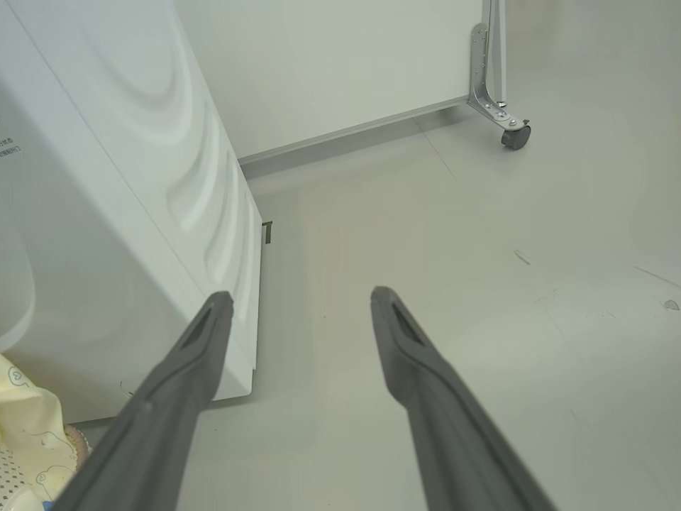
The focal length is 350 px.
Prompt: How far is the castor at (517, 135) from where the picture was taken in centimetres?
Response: ~82.2 centimeters.

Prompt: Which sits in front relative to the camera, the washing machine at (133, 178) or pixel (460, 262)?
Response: The washing machine at (133, 178).

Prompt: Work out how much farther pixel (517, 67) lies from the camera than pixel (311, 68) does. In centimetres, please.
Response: ~36.3 centimeters.

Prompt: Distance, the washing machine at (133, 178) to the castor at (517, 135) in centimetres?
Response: ~80.4 centimeters.

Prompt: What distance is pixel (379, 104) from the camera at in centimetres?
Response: ~88.9 centimeters.

